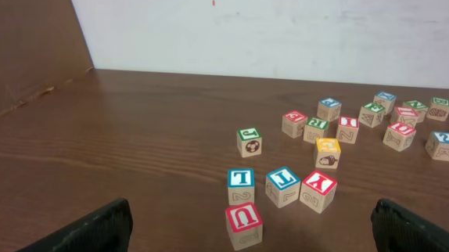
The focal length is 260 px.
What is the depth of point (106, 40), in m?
0.65
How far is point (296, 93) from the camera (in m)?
0.55
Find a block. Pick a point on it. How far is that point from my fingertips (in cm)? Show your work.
Where the fingertips would meet: pixel (247, 214), depth ≈ 9.5 cm
Block: pixel (318, 189), depth ≈ 28.0 cm
Forward = object depth - fingertip depth = 28.0 - 9.5 = 18.5 cm
Right of the fingertips ≈ 7.7 cm
Down from the fingertips ≈ 3.9 cm
Distance = sqrt(forward^2 + right^2 + down^2) = sqrt(18.5^2 + 7.7^2 + 3.9^2) = 20.4 cm
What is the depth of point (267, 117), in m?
0.46
